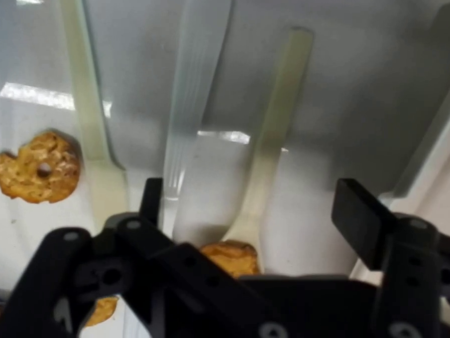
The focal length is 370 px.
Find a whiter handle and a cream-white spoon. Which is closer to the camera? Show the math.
Whiter handle: pixel (197, 79), depth ≈ 15.1 cm
Cream-white spoon: pixel (257, 183), depth ≈ 17.3 cm
Comparison: 15.1 < 17.3
Answer: whiter handle
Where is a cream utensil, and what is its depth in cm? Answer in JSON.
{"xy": [89, 103], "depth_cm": 15.4}
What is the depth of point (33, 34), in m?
0.143
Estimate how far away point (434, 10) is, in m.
0.142
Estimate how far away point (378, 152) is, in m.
0.168
